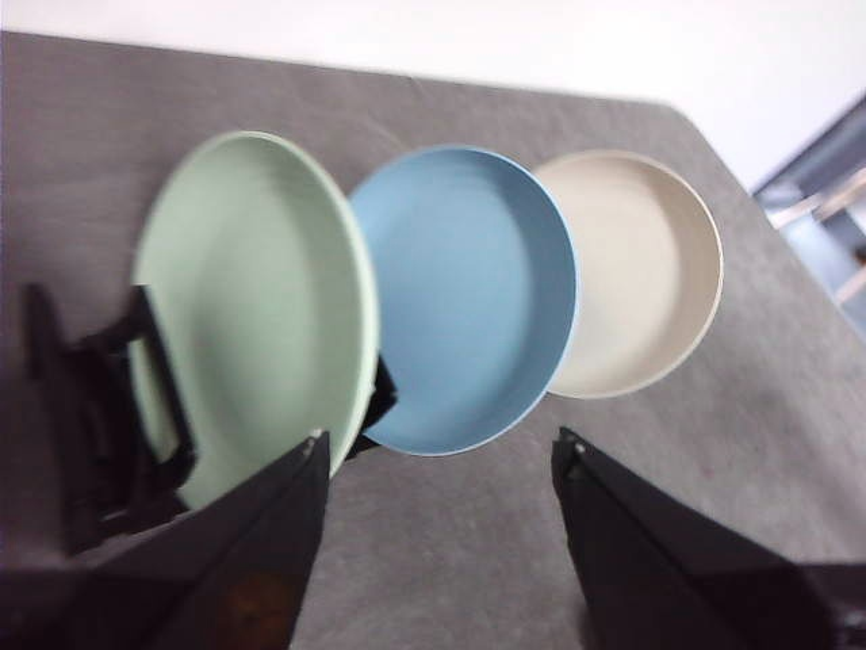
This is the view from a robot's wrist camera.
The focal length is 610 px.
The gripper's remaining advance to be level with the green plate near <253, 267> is 22 cm.
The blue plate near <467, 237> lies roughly 29 cm from the fingertips.
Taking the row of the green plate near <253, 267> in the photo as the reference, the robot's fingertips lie below it.
